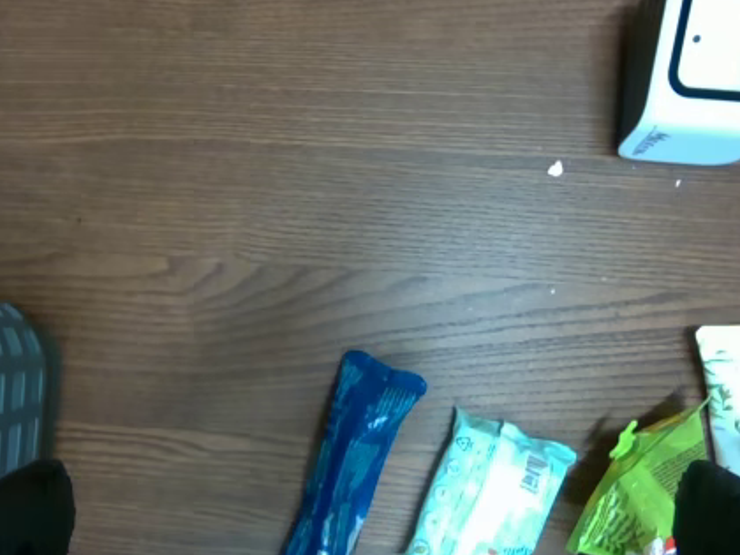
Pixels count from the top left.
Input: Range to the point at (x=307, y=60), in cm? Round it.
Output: 43 cm.
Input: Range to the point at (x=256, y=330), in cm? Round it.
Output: 41 cm.
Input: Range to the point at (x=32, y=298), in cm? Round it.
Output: 42 cm.
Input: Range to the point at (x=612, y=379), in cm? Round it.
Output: 41 cm.
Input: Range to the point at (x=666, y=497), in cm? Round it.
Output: 8 cm.
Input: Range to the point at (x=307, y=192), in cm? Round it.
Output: 42 cm.
